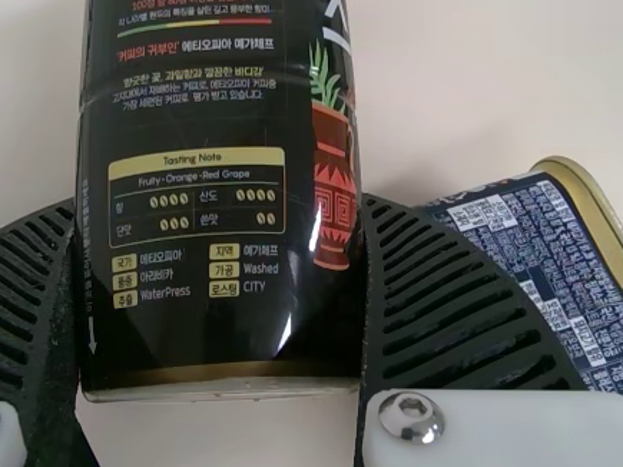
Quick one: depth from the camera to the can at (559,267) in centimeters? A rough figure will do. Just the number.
14
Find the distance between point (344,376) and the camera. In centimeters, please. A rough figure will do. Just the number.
10
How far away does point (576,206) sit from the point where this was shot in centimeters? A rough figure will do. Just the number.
15
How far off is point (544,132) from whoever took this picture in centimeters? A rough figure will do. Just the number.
23
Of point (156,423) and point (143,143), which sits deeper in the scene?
point (156,423)
